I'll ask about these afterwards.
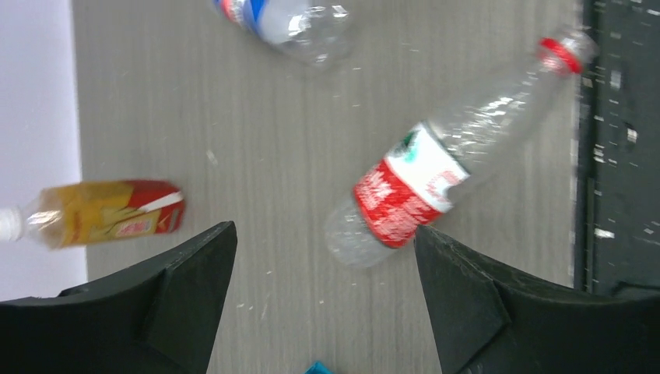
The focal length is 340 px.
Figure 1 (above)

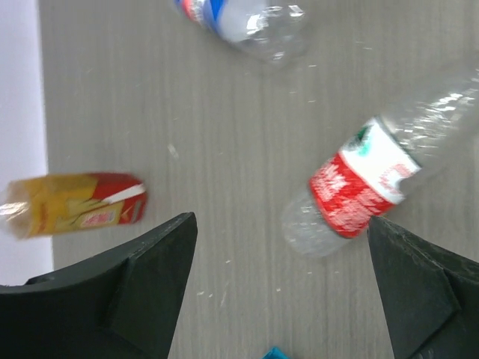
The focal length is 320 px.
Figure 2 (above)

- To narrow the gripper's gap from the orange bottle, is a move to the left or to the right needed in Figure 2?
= left
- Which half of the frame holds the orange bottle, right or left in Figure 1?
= left
